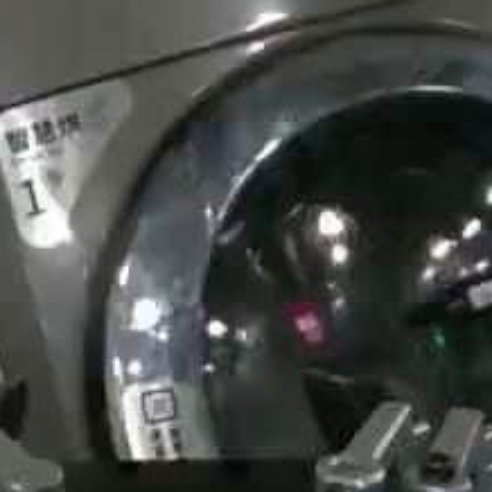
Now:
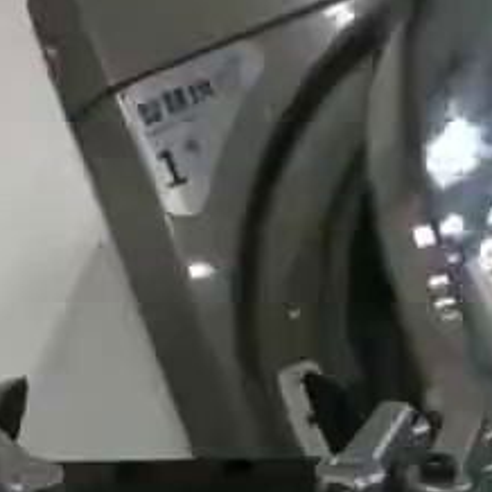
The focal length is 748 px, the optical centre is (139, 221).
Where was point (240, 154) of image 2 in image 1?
[101, 191]
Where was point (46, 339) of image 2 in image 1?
out of view
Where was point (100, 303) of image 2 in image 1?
out of view
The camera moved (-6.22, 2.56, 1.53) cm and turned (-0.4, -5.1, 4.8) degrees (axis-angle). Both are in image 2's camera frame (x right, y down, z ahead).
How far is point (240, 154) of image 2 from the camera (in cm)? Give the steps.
Same point in image 1: (101, 191)
Lens distortion: small
With the camera's turn undone = (101, 191) rotated by (0.4, 5.1, -4.8) degrees = (165, 186)
Parallax in x = 165 - 240 = -75 px
Pixels from centre = 165 - 139 = 26 px
Depth = (focal length × move right - pixels from centre × move ahead) / parallax = (748 × (-6.22) - 26 × 1.53) / (-75) = (-4652.56 - 39.78) / (-75) = -4692.34 / (-75) = 62.6 cm
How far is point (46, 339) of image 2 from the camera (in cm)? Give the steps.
Same point in image 1: out of view, so can't triangulate
Estimated depth ≈ 147.0 cm
